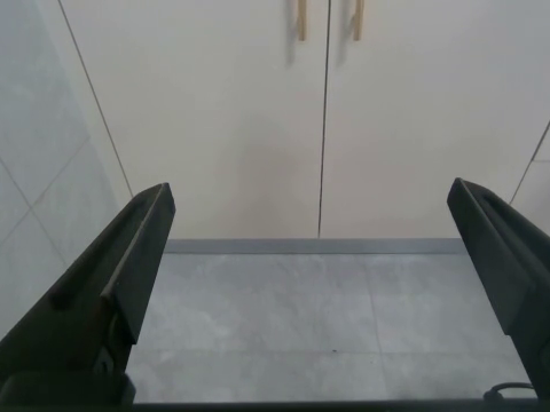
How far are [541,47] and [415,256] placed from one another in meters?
0.567

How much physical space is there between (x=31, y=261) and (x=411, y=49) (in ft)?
2.208

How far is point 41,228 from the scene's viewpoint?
1.928 ft

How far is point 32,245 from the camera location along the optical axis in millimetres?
567

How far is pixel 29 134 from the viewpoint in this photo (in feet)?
1.839

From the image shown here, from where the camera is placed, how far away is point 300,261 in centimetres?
100.6

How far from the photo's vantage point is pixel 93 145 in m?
0.739

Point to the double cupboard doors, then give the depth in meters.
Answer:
(323, 93), 0.647 meters

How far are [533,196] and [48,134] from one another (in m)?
0.936

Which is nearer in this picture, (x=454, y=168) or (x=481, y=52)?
(x=481, y=52)

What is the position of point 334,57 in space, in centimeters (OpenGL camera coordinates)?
(9.6, 24.2, -60.5)

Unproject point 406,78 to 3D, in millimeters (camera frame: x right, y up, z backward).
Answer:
(221, 216, -622)

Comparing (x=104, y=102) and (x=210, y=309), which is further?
(x=210, y=309)

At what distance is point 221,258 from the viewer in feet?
3.393

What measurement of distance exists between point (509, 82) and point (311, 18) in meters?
0.355

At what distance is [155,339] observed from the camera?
0.850 metres

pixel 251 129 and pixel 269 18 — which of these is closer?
pixel 269 18

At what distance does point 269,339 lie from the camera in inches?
32.82
